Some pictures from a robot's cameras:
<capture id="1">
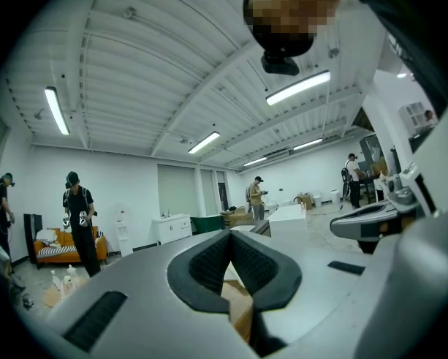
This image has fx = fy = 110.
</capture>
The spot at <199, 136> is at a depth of 2.82 meters.
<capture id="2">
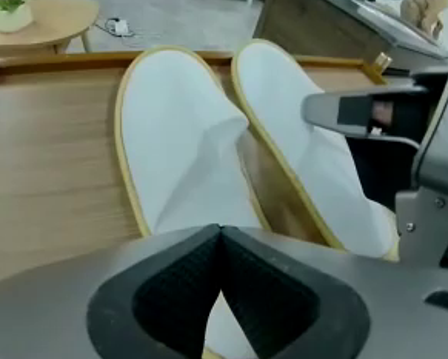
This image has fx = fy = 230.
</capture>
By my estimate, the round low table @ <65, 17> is 0.58 meters from the camera.
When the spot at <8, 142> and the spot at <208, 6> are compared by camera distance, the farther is the spot at <208, 6>.
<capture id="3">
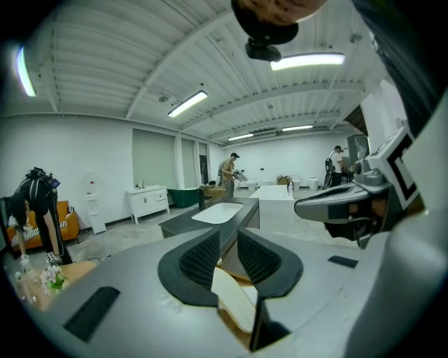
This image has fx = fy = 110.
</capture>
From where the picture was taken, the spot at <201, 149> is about 4.73 meters away.
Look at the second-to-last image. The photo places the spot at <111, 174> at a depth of 0.17 meters.
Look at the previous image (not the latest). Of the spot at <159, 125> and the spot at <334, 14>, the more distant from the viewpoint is the spot at <334, 14>.
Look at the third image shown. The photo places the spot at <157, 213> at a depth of 2.64 meters.
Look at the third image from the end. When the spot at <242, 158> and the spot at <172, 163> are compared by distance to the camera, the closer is the spot at <172, 163>.
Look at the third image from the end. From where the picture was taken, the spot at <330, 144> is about 3.49 meters away.
